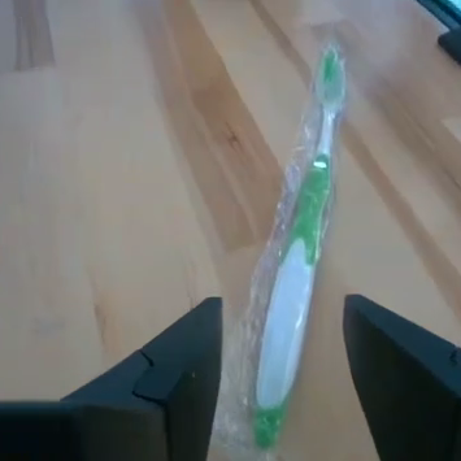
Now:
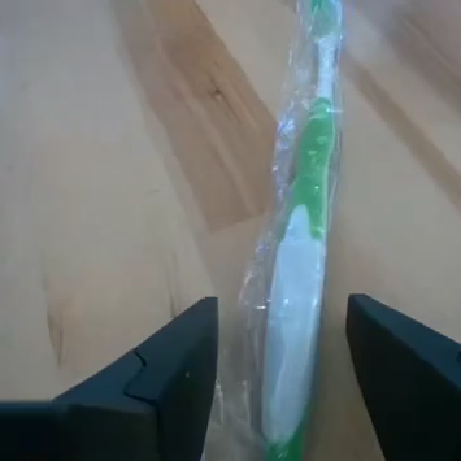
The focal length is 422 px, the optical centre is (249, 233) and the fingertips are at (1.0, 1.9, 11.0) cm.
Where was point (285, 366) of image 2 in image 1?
[276, 356]
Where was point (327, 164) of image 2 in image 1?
[322, 208]
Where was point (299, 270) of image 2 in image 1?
[292, 287]
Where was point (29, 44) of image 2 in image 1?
[79, 83]
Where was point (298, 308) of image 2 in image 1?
[290, 314]
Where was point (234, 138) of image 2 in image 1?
[246, 179]
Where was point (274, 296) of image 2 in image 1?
[272, 305]
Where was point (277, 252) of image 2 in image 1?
[277, 274]
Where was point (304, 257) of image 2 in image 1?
[297, 278]
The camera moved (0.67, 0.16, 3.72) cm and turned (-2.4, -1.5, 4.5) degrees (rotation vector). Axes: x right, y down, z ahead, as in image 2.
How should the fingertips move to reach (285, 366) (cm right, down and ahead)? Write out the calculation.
Match in image 1: (276, 356)
Lens distortion: small
Corrected for the turn = (276, 356) rotated by (2.4, 1.5, -4.5) degrees = (296, 334)
Parallax in y = 334 - 366 = -32 px
Pixels from centre = 334 - 233 = 101 px
Depth = (focal length · move down - pixels from centre · move ahead) / parallax = (422 · 0.16 - 101 · 3.72) / (-32) = (67.52 - 375.72) / (-32) = -308.2 / (-32) = 9.6 cm
Right of the camera = (x - centre x) · depth / focal length = (285 - 249) · 9.6 / 422 = 0.8 cm
Down from the camera = (y - centre y) · depth / focal length = (366 - 233) · 9.6 / 422 = 3.0 cm
From the fingertips = (right, down, depth) - fingertips = (0.8, 3.0, 9.6) - (1.0, 1.9, 11.0) = (-0.2, 1.1, -1.4) cm
If I closed now, would that point be between the fingertips? yes
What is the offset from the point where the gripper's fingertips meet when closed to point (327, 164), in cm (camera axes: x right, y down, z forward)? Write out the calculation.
Match in image 1: (322, 208)
Lens distortion: small
Corrected for the turn = (322, 208) rotated by (2.4, 1.5, -4.5) degrees = (331, 184)
Parallax in y = 184 - 164 = 20 px
Pixels from centre = 184 - 233 = -49 px
Depth = (focal length · move down - pixels from centre · move ahead) / parallax = (422 · 0.16 - (-49) · 3.72) / 20 = (67.52 - (-182.28)) / 20 = 249.8 / 20 = 12.5 cm
Right of the camera = (x - centre x) · depth / focal length = (327 - 249) · 12.5 / 422 = 2.3 cm
Down from the camera = (y - centre y) · depth / focal length = (164 - 233) · 12.5 / 422 = -2.0 cm
From the fingertips = (right, down, depth) - fingertips = (2.3, -2.0, 12.5) - (1.0, 1.9, 11.0) = (1.3, -3.9, 1.5) cm
If I closed now, would that point be between the fingertips? no
